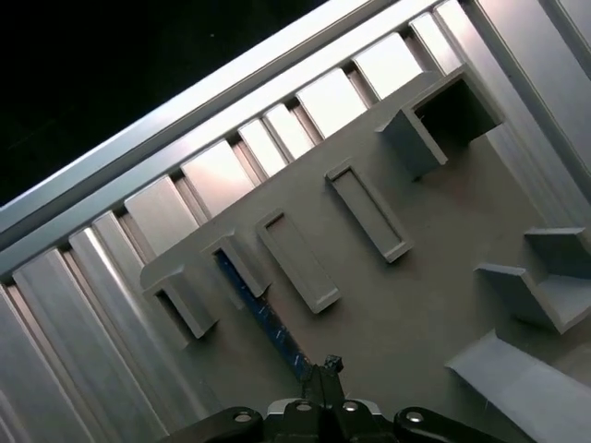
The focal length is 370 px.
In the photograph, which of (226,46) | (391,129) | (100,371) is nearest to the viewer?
(391,129)

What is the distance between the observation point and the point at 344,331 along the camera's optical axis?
204mm

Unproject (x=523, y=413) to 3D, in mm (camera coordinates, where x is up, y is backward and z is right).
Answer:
(-74, -143, 90)

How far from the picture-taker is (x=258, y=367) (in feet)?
0.670

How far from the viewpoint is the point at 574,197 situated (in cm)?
20.8

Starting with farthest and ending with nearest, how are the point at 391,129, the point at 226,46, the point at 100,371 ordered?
the point at 226,46 → the point at 100,371 → the point at 391,129

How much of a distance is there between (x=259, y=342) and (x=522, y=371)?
0.129 m

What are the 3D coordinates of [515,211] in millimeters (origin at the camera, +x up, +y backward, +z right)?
(8, -203, 124)

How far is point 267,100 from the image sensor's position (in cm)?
21.2

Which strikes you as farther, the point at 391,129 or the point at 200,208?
the point at 200,208

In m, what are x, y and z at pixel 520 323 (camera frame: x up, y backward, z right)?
(-0.054, -0.202, 0.126)

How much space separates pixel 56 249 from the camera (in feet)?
0.696

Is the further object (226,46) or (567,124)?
(226,46)

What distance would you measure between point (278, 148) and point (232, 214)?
0.047 metres

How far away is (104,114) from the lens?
1.041m

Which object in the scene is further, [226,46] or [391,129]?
[226,46]

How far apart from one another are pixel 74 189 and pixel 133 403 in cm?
12.9

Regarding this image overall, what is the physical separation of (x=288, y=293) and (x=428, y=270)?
0.259 feet

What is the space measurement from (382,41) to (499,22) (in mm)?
69

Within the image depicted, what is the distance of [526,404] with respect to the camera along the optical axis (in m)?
0.145

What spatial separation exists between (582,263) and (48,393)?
0.295 m

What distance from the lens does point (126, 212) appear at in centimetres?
21.5

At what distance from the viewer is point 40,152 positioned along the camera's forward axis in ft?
3.423
